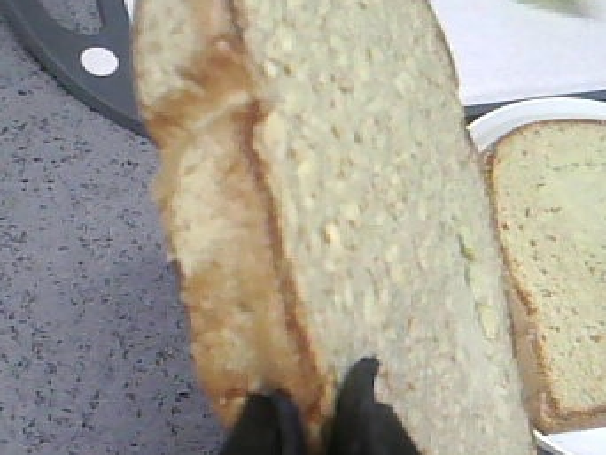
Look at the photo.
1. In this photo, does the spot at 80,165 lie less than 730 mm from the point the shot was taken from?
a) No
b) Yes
b
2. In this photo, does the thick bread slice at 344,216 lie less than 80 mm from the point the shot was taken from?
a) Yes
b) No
b
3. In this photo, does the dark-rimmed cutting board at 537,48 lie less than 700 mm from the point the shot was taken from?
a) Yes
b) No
a
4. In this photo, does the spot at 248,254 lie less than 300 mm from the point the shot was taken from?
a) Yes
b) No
a
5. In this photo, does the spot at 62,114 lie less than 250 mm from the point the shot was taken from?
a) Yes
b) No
b
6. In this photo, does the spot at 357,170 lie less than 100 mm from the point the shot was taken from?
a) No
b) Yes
a
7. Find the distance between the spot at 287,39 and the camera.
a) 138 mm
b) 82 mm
a
